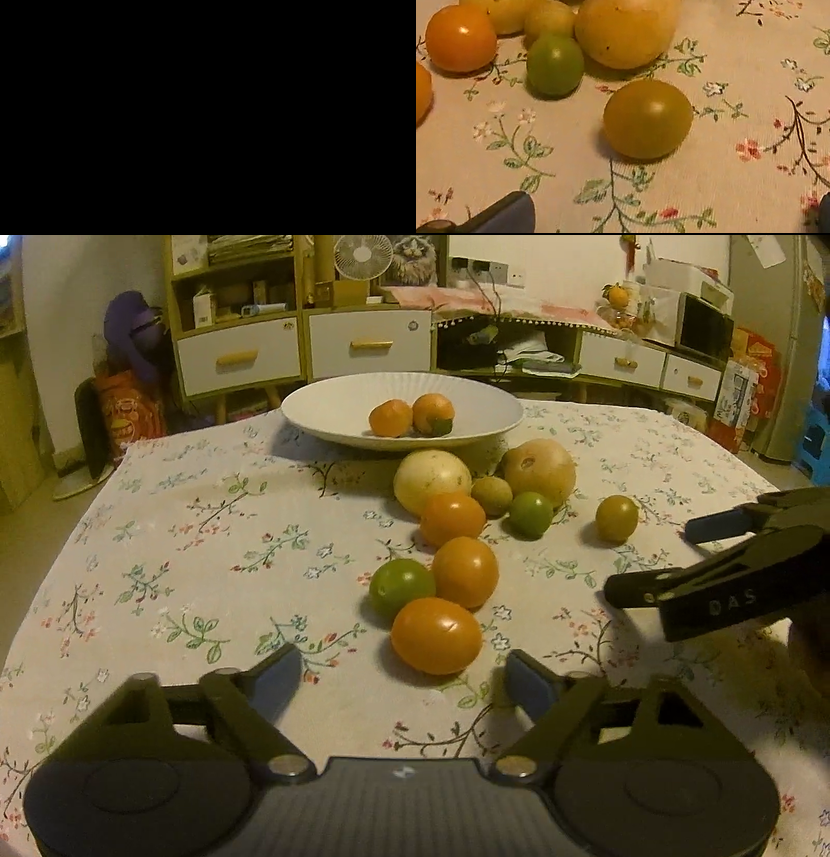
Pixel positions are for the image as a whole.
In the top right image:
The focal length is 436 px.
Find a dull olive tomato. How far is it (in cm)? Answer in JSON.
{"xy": [648, 119], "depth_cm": 15.0}
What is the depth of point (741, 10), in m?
0.23
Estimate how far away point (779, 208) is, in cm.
15.0
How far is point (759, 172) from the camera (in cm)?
16.1
